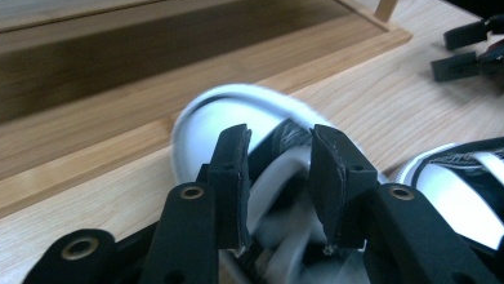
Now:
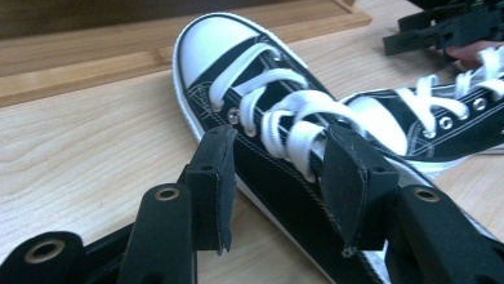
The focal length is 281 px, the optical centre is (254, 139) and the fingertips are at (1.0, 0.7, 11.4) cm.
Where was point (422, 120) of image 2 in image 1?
out of view
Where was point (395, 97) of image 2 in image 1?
[479, 168]
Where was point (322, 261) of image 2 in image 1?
out of view
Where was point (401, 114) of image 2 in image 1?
[494, 195]
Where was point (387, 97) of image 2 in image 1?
[468, 168]
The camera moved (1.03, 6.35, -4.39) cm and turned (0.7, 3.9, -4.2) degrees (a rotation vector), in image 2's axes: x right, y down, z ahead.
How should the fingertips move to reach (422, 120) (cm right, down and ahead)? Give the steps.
Match in image 1: out of view, so can't triangulate
Depth by eye ≈ 20.3 cm
Right of the camera ≈ 12.3 cm
Down from the camera ≈ -1.4 cm
Offset = (right, down, depth) - fingertips = (12.3, -1.4, 20.3) - (1.0, 0.7, 11.4) = (11.3, -2.1, 8.9) cm
Would the fingertips close on that exact spot? no
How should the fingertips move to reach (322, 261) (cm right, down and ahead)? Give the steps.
Match in image 1: out of view, so can't triangulate
Depth by eye ≈ 14.7 cm
Right of the camera = (x - centre x) · depth / focal length = (322 - 254) · 14.7 / 281 = 3.6 cm
Down from the camera = (y - centre y) · depth / focal length = (261 - 139) · 14.7 / 281 = 6.4 cm
Offset = (right, down, depth) - fingertips = (3.6, 6.4, 14.7) - (1.0, 0.7, 11.4) = (2.6, 5.7, 3.3) cm
Would the fingertips close on that exact spot? no
